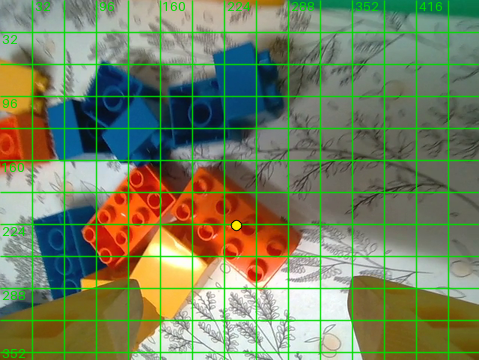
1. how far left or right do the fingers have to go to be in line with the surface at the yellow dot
Best guess: 0.004m to the left.
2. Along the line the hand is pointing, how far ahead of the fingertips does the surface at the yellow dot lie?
It's 0.053m.
